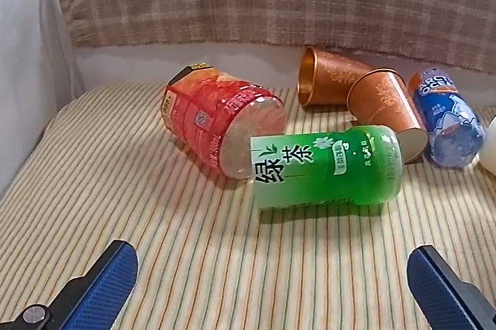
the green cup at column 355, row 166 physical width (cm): 5.4
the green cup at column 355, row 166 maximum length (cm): 11.4
